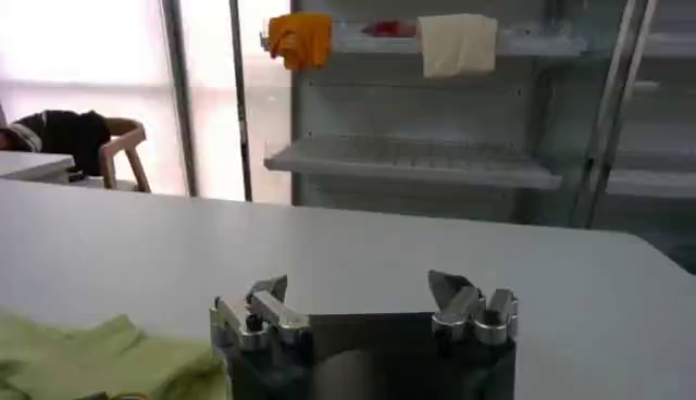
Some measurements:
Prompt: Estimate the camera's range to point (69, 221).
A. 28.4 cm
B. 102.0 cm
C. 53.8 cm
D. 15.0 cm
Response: C.

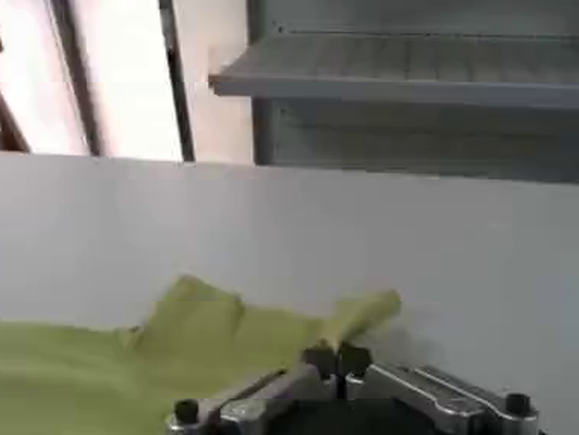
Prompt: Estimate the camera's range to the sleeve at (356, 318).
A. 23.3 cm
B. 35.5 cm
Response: A.

